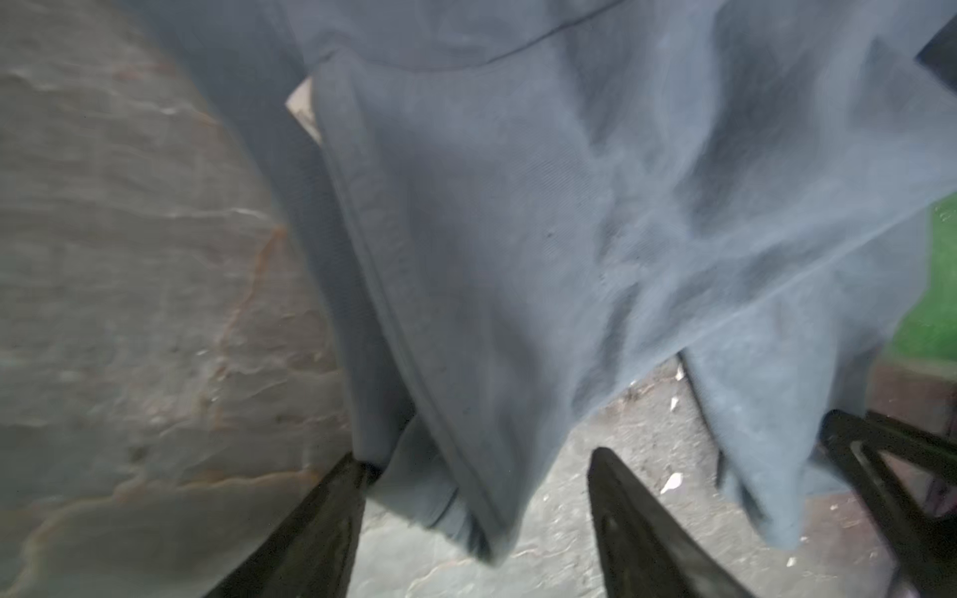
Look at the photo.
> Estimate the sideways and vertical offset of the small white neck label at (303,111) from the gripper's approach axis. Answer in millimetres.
left: 39, up: 87
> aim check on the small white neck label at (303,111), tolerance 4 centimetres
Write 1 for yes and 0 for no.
0
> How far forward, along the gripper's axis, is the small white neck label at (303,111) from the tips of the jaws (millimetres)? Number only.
24
